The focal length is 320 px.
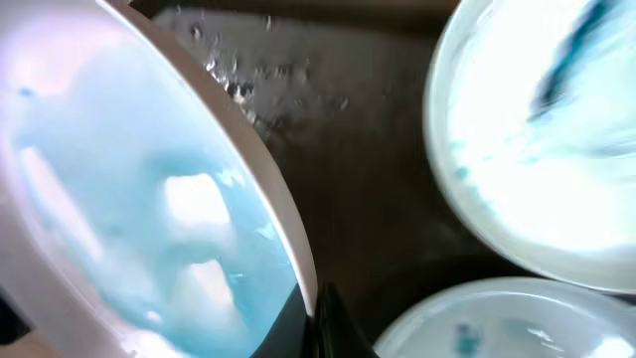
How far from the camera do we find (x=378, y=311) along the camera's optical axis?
20.2cm

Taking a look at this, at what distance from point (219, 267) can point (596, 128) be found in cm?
19.3

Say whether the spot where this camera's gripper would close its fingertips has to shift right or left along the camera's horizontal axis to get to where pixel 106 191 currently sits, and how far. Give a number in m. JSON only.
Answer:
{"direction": "left", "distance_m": 0.089}

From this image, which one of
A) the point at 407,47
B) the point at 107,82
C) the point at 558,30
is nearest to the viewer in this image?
the point at 107,82

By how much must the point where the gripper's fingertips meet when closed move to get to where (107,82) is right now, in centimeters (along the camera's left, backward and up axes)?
(6.8, -1.1, 6.6)

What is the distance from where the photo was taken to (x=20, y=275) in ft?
0.508

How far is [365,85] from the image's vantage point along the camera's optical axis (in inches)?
7.80

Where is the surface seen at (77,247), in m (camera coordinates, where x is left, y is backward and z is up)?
(0.117, -0.157, -0.034)

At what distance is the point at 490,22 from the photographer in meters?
0.152

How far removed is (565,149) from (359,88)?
0.116m

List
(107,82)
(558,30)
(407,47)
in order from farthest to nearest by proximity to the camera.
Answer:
(407,47) → (558,30) → (107,82)

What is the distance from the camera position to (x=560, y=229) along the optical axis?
16.7 centimetres

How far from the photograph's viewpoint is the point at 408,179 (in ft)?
0.637

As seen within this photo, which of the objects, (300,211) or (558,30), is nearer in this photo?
(558,30)

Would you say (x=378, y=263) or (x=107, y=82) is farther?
(x=378, y=263)

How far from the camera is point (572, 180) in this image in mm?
166

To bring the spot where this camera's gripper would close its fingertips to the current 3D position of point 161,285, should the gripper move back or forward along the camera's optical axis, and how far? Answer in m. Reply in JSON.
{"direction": "forward", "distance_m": 0.052}

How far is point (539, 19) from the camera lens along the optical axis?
155 millimetres

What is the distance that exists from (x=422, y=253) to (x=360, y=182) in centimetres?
5.7

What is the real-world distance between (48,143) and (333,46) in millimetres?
157

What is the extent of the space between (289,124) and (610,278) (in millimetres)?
190

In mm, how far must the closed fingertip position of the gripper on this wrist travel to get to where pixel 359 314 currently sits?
125

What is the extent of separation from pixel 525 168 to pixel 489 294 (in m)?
0.069

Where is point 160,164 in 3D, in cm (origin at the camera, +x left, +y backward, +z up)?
(5.6, -11.7, 0.5)

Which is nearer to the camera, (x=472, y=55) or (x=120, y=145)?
(x=120, y=145)

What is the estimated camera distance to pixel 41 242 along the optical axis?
15.9cm

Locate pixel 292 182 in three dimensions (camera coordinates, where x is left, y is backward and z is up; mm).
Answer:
(15, -212, -3)
